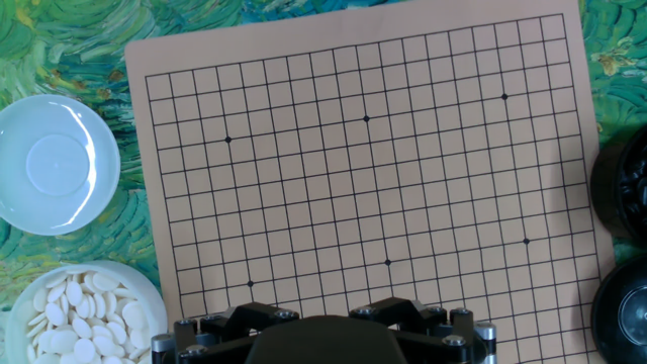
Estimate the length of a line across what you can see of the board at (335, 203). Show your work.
True size ≈ 42.8 cm
Edges: (154, 227), (589, 171)
Size in the image = √((589 − 154)² + (227 − 171)²) = 439 px
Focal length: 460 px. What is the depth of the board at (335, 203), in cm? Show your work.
Distance from the camera = focal length × true size / size in the image = 460 × 42.8 / 439 = 44.8 cm
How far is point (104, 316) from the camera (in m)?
0.403
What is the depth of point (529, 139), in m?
0.448
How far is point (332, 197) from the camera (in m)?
0.446
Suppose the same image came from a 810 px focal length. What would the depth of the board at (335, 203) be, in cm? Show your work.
Distance from the camera = focal length × true size / size in the image = 810 × 42.8 / 439 = 79.0 cm
